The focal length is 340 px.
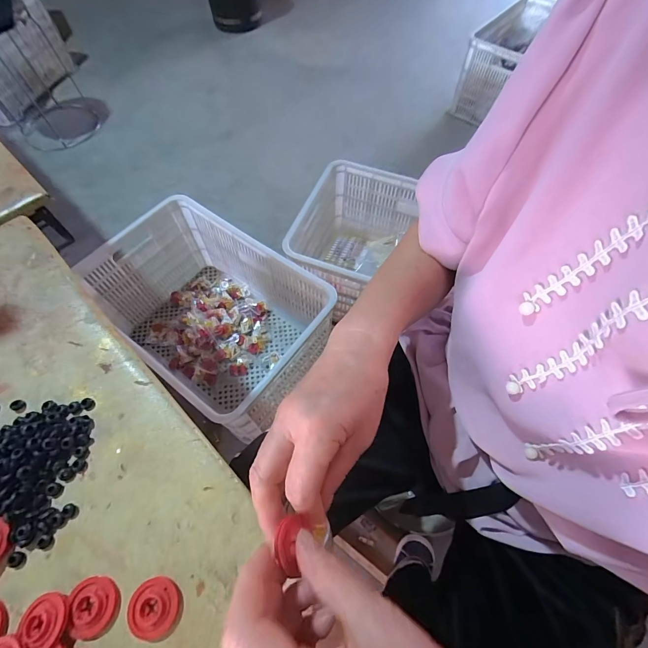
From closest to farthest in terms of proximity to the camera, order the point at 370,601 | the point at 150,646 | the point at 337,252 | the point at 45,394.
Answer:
the point at 370,601, the point at 150,646, the point at 45,394, the point at 337,252

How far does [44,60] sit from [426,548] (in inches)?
92.86

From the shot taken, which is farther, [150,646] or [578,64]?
[150,646]

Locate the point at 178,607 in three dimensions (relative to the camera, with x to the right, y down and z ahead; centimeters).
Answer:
(-9.8, 19.2, 22.9)

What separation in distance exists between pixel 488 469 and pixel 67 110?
7.294 ft

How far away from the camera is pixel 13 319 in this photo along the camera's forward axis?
1.097 feet

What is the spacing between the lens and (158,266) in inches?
43.09

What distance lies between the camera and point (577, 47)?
18.7 centimetres

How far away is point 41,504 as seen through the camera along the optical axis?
256 mm

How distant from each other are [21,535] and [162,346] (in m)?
0.92

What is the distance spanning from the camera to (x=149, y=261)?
3.458 feet

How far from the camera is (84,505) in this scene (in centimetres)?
25.9

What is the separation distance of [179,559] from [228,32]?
2693mm

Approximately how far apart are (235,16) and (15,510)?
2.70 metres

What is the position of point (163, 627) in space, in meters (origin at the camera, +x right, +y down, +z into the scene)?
(-0.105, 0.199, 0.223)

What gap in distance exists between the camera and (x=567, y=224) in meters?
0.21

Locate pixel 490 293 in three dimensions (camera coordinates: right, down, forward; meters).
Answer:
(0.133, -0.025, 0.272)

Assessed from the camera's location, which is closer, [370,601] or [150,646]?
[370,601]

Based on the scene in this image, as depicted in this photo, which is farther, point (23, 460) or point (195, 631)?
point (23, 460)

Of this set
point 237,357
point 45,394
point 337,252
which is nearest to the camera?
point 45,394

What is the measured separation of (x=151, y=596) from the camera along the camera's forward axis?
22.8 centimetres

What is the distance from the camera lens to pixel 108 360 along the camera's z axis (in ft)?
1.03

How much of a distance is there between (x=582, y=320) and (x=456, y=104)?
2.05 metres
